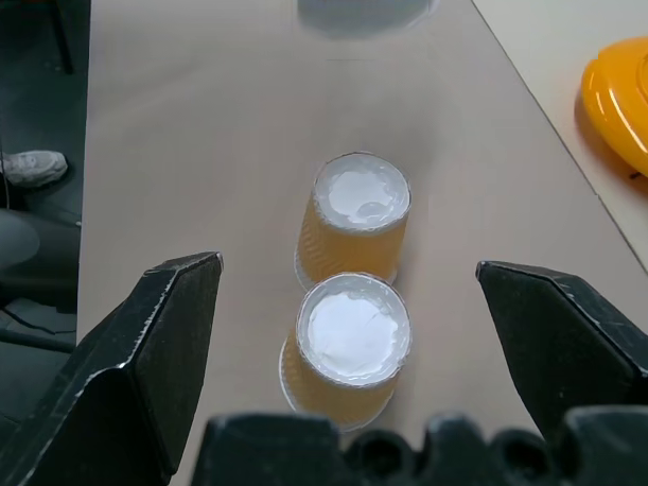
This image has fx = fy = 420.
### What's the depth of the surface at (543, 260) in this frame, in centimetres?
30.8

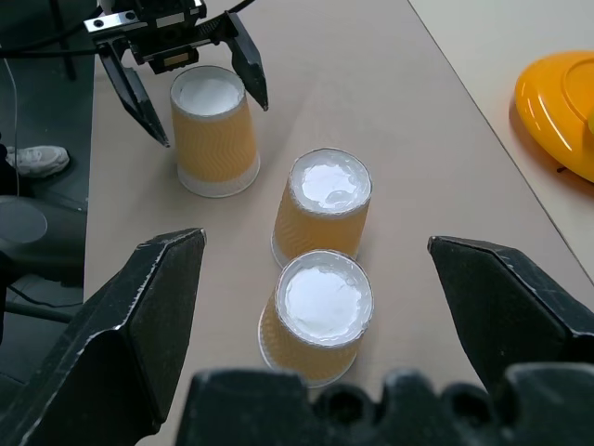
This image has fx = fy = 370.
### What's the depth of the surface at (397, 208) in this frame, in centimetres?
32.6

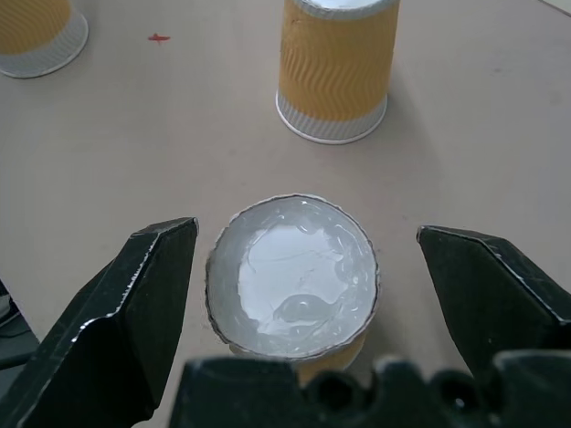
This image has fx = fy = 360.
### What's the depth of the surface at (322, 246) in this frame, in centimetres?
11.4

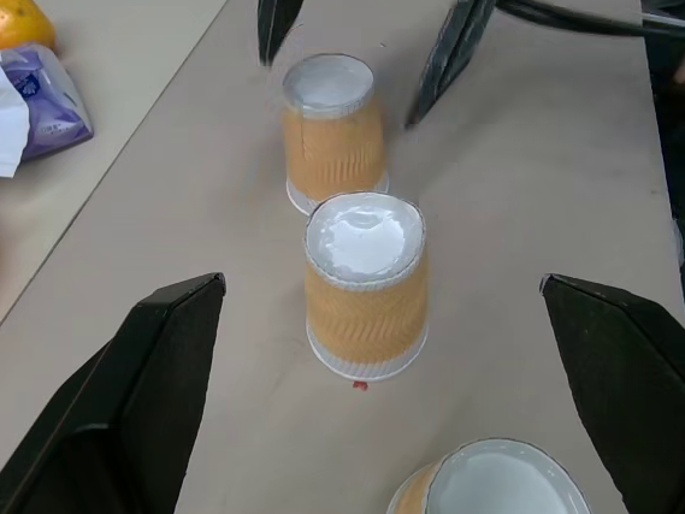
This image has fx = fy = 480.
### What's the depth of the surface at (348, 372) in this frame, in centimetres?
25.1

